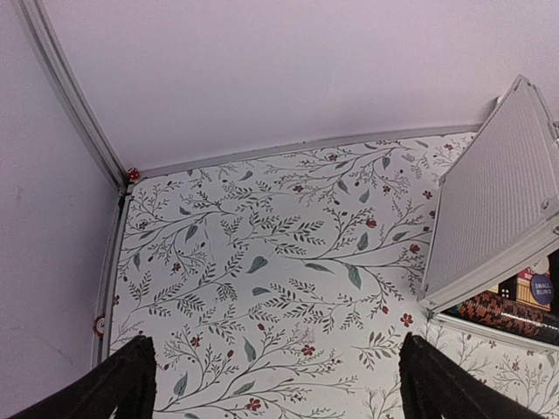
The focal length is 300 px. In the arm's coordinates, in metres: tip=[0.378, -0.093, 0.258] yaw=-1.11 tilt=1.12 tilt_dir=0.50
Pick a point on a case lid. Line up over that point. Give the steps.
Case lid: at (498, 209)
Going straight down, the gripper lands at: (294, 391)
Offset right in the image ≈ 0.193 m
Offset up in the image ≈ 0.114 m
Image right, in the arm's axes = (cos(yaw), sin(yaw)) = (cos(-1.11), sin(-1.11)) = (0.445, -0.896)
Image up, in the arm's axes = (-sin(yaw), cos(yaw)) = (0.896, 0.445)
Move = offset right * image right + offset up * image up = 0.193 * (0.445, -0.896) + 0.114 * (0.896, 0.445) = (0.188, -0.122) m
Target = tip + move = (0.378, -0.093) + (0.188, -0.122) = (0.566, -0.215) m
Distance to move = sqrt(0.188^2 + (-0.122)^2) = 0.224 m
Lined up before moving (within 0.02 m)? 0.224 >= 0.02, so no
